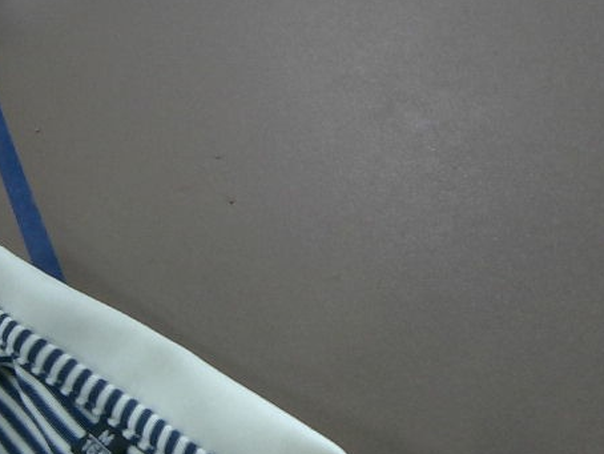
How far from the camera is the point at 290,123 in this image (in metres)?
0.238

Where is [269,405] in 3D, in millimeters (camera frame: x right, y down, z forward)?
(-10, 53, 185)

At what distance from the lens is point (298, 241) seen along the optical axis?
21.6 centimetres

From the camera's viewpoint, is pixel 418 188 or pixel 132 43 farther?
pixel 132 43

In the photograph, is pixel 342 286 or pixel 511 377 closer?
pixel 511 377

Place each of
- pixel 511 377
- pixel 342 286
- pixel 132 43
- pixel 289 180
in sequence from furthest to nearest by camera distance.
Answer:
pixel 132 43
pixel 289 180
pixel 342 286
pixel 511 377

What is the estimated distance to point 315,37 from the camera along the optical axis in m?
0.252

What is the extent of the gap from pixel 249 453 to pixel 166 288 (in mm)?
67

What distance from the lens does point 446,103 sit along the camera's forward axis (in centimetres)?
22.5

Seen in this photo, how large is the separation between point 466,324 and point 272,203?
0.261 ft

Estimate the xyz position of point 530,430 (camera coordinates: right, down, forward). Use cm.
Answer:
(6.3, 5.7, 17.6)

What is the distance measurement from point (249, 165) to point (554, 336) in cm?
12.0

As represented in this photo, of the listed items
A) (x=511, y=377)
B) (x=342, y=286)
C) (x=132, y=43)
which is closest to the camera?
(x=511, y=377)

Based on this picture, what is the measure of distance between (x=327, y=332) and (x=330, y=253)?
2.7cm

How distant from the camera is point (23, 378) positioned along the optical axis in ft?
0.682

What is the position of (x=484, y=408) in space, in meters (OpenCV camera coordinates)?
(0.052, 0.052, 0.181)

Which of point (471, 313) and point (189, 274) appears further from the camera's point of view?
point (189, 274)

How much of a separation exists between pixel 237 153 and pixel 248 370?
0.084m

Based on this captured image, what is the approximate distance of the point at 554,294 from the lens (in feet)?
0.620

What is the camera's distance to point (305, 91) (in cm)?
24.2

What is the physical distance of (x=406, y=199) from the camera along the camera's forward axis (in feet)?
0.700

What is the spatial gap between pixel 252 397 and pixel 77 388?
0.060m

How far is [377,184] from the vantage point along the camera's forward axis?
0.716ft
